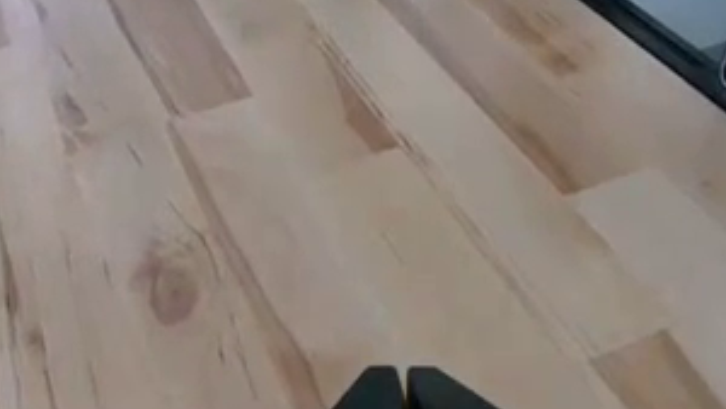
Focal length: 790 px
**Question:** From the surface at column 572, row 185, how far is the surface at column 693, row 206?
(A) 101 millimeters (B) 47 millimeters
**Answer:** (B) 47 millimeters

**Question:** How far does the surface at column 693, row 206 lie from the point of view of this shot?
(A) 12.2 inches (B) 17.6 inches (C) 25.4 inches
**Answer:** (A) 12.2 inches

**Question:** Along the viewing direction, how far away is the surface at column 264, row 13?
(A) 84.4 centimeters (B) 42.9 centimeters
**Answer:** (B) 42.9 centimeters

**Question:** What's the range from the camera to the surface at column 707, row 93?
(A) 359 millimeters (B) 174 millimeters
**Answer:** (A) 359 millimeters

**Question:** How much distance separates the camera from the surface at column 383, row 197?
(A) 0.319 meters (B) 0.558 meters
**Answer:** (A) 0.319 meters

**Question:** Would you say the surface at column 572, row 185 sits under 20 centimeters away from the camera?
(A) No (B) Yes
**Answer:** (A) No

